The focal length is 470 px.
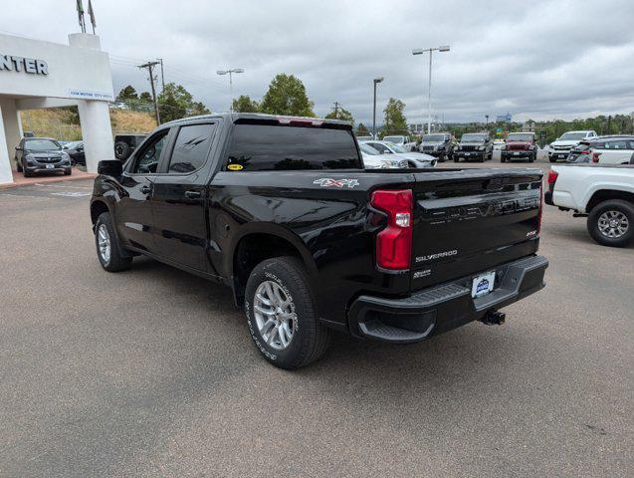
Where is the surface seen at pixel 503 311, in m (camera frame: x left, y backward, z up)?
(-1.85, -4.64, -0.72)

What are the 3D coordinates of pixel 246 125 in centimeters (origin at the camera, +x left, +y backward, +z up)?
(60, -399, 97)

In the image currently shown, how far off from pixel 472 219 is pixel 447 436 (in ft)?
4.41

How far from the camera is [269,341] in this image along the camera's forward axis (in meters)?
3.51

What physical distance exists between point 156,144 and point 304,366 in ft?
9.56

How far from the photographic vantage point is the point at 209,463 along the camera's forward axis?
2477 millimetres

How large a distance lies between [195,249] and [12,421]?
1.89 m

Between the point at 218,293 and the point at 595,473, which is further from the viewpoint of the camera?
the point at 218,293

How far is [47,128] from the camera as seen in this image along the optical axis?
48719 millimetres

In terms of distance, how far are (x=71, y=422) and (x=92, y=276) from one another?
11.3 ft

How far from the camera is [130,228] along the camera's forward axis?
5289 mm

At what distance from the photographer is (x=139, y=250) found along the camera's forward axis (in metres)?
5.30

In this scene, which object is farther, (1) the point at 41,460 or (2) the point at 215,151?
(2) the point at 215,151

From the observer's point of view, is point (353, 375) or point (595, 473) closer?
point (595, 473)

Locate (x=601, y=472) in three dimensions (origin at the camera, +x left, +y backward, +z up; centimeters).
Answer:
(-146, -238, -119)

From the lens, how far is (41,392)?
3.16 m

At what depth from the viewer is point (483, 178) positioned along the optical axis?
3.08m

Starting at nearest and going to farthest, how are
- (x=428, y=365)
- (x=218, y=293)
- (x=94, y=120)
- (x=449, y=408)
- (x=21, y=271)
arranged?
(x=449, y=408) < (x=428, y=365) < (x=218, y=293) < (x=21, y=271) < (x=94, y=120)

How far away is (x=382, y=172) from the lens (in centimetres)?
311

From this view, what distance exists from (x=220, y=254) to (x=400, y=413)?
1.92 metres

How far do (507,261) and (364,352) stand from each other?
1311 mm

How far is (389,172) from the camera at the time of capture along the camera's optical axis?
3.15m

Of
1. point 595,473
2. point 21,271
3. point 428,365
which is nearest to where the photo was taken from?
point 595,473
